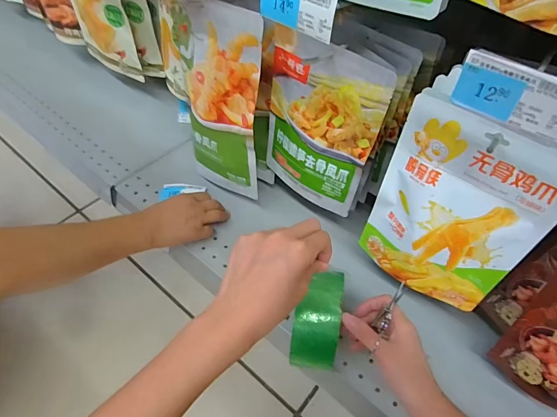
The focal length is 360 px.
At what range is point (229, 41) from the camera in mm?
465

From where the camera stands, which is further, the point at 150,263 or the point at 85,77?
the point at 85,77

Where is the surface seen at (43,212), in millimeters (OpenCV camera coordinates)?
(-569, 9, 908)

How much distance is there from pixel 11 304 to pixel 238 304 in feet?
1.75

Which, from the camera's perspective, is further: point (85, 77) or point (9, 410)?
point (85, 77)

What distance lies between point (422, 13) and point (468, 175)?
159 mm

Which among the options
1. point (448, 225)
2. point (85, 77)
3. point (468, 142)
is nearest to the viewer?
point (468, 142)

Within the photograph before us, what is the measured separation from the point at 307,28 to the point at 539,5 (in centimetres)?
18.5

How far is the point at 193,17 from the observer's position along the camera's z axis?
0.50 m

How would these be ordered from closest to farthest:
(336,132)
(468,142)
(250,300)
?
(250,300) < (468,142) < (336,132)

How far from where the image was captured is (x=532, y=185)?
1.061ft

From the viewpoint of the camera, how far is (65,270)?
0.43 meters

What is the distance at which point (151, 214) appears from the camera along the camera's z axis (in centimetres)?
50.9

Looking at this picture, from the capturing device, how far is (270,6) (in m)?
0.34

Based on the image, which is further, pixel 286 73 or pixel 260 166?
pixel 260 166

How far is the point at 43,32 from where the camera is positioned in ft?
3.31

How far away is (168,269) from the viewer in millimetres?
798

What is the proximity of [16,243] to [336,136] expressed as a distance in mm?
373

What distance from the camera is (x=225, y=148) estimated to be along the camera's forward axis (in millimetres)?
579

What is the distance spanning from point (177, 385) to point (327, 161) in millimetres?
348

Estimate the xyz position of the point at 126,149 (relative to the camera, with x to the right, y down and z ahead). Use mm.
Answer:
(-303, -119, 742)

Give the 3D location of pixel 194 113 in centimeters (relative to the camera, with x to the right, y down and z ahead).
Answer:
(-13.4, -15.4, 59.0)

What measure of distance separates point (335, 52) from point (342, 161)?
14.0cm
